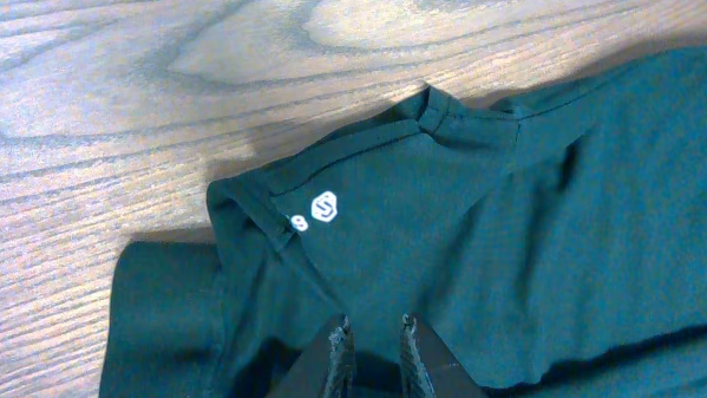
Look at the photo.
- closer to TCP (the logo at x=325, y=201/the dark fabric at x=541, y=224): The logo.
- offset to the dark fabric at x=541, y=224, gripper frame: 4.6 inches to the right, then 2.6 inches down, then 6.5 inches forward.
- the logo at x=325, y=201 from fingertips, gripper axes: 1.2 inches to the left, then 1.2 inches down, then 5.1 inches forward.
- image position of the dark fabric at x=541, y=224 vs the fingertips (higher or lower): Higher.
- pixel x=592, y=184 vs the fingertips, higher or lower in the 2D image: Higher.
